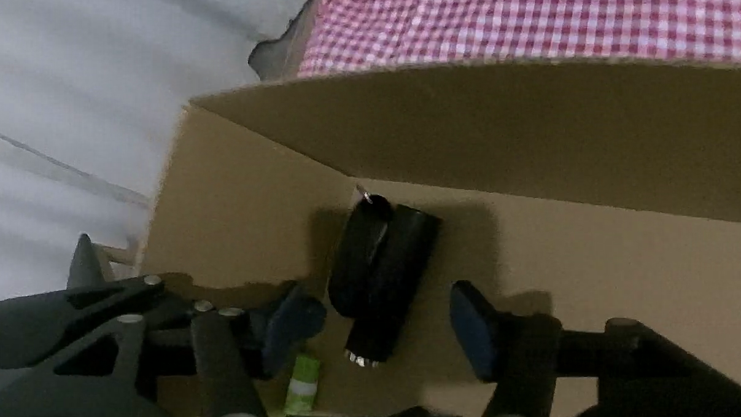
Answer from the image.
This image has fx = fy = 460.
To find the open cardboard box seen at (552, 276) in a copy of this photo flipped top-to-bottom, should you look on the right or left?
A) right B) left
A)
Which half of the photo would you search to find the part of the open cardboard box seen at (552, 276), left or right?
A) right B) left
A)
